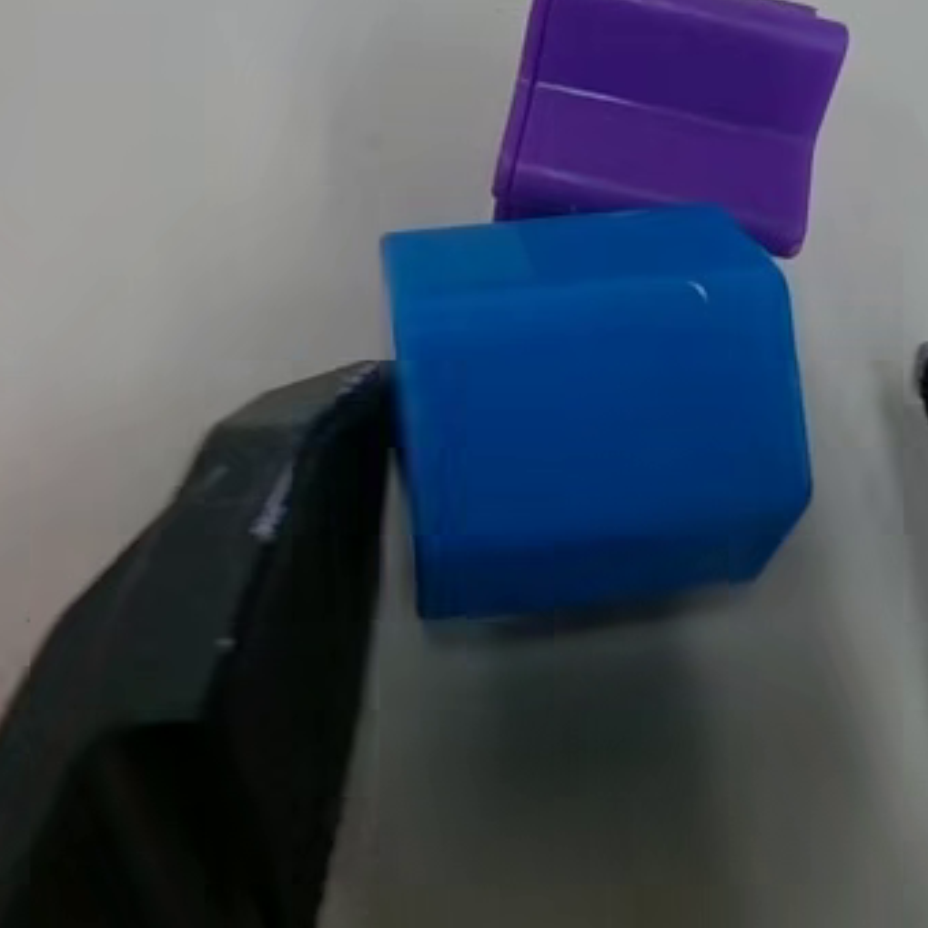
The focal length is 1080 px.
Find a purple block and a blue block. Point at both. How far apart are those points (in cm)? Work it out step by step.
Purple block: at (667, 132), depth: about 10.6 cm
Blue block: at (593, 402), depth: about 8.3 cm
Difference in the image plane: about 2.6 cm
Depth difference = 10.6 - 8.3 = 2.3 cm
Distance = sqrt(difference in the image plane^2 + depth difference^2) = sqrt(2.6^2 + 2.3^2) = 3.5 cm
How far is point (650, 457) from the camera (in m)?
0.079
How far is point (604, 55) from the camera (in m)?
0.105
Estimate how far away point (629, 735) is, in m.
0.093
